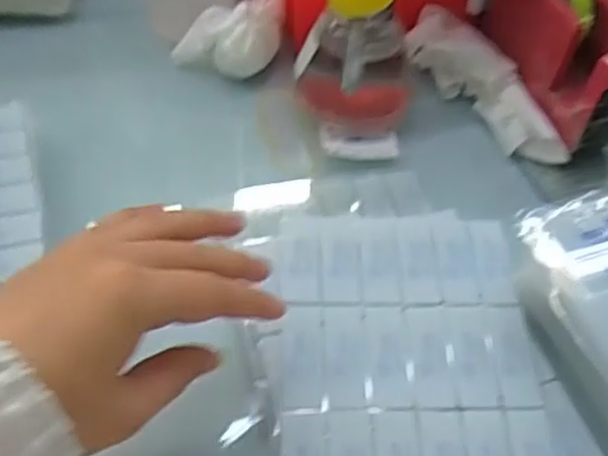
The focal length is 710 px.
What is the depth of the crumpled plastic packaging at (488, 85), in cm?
49.7
